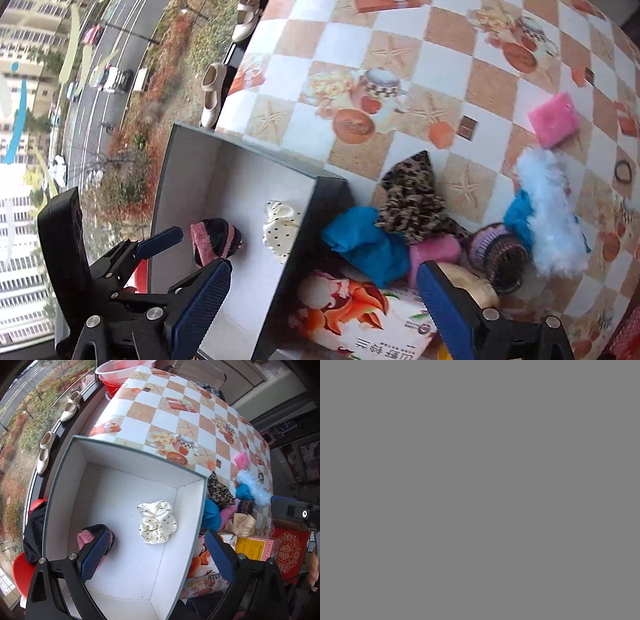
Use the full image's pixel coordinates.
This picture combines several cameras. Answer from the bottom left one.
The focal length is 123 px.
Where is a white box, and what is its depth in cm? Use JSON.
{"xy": [66, 484], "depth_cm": 14.5}
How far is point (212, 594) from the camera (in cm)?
26.6
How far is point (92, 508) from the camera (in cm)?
20.9
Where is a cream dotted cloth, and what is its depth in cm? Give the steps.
Pixel: (157, 522)
Endpoints: (139, 525), (175, 519)
Size in pixels = √((175 − 139)² + (525 − 519)²) = 36 px
Actual size ≈ 6.5 cm
Depth = focal length × actual size ÷ size in pixels = 123 × 6.5 ÷ 36 = 22.2 cm
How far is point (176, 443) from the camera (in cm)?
27.7
